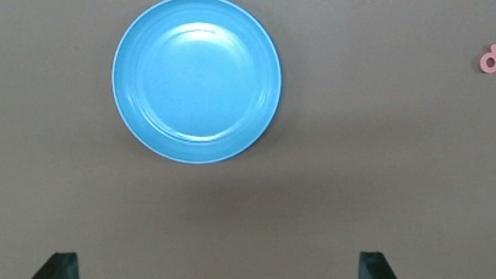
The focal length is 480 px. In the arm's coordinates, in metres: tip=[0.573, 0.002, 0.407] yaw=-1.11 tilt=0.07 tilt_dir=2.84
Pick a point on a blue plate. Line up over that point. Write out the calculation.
Blue plate: pixel (195, 65)
Where the gripper would land: (257, 89)
Error right in the image ≈ -0.075 m
Error up in the image ≈ 0.029 m
Image right, in the arm's axes = (cos(yaw), sin(yaw)) = (cos(-1.11), sin(-1.11)) = (0.445, -0.896)
Image up, in the arm's axes = (-sin(yaw), cos(yaw)) = (0.896, 0.445)
Move = error right * image right + error up * image up = -0.075 * (0.445, -0.896) + 0.029 * (0.896, 0.445) = (-0.007, 0.080) m
Target = tip + move = (0.573, 0.002) + (-0.007, 0.080) = (0.566, 0.082) m
Distance to move = sqrt((-0.007)^2 + 0.080^2) = 0.080 m
Lined up before moving (within 0.02 m)? 0.080 >= 0.02, so no
